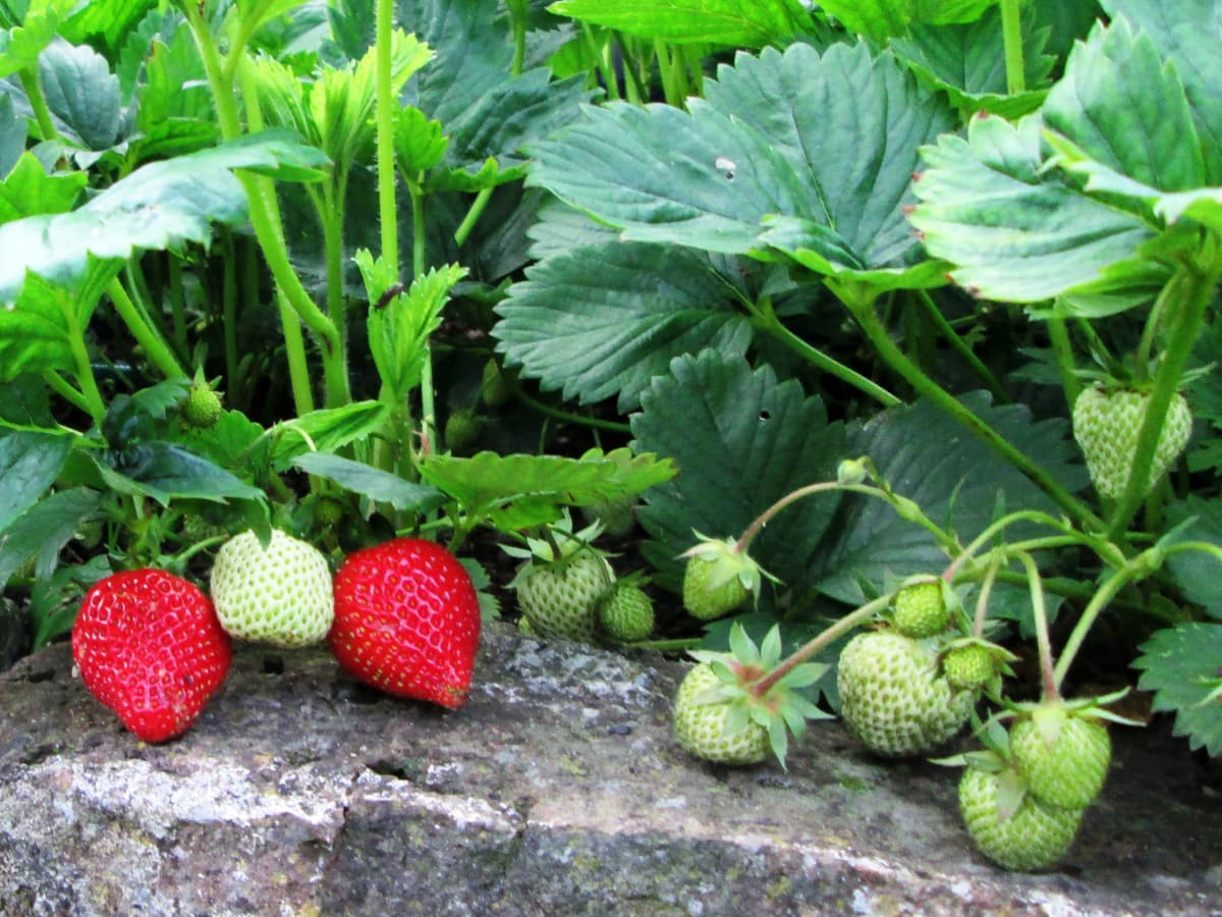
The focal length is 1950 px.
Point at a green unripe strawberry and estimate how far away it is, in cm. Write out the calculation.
Position in the image: (897, 695)
Opposite edges: (843, 649), (948, 739)
Apparent span = sqrt((948 - 843)**2 + (739 - 649)**2) = 138 px
Physical span ~ 2.8 cm
Distance = focal length * physical span / apparent span = 1950 * 2.8 / 138 = 39.6 cm
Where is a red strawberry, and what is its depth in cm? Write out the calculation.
Position in the image: (151, 650)
Opposite edges: (116, 574), (185, 730)
Apparent span = sqrt((185 - 116)**2 + (730 - 574)**2) = 171 px
Physical span ~ 3.6 cm
Distance = focal length * physical span / apparent span = 1950 * 3.6 / 171 = 41.1 cm
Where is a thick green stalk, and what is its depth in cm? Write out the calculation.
Position in the image: (269, 216)
Opposite edges: (188, 4), (338, 403)
Apparent span = sqrt((338 - 188)**2 + (403 - 4)**2) = 426 px
Physical span ~ 9.8 cm
Distance = focal length * physical span / apparent span = 1950 * 9.8 / 426 = 44.9 cm
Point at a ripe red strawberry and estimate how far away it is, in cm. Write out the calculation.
Position in the image: (407, 619)
Opposite edges: (368, 548), (452, 707)
Apparent span = sqrt((452 - 368)**2 + (707 - 548)**2) = 180 px
Physical span ~ 3.9 cm
Distance = focal length * physical span / apparent span = 1950 * 3.9 / 180 = 42.2 cm
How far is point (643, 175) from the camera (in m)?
0.45
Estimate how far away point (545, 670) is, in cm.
45.5
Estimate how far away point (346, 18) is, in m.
0.55
